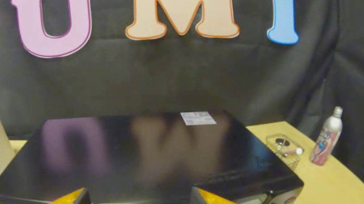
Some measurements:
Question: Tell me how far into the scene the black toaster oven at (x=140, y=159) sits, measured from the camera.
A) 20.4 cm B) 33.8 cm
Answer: A

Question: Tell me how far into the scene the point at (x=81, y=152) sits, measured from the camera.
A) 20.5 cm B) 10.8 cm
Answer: A

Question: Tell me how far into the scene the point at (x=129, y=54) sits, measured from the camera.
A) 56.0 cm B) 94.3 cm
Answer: A

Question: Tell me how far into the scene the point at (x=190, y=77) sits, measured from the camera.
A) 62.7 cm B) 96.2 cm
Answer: A

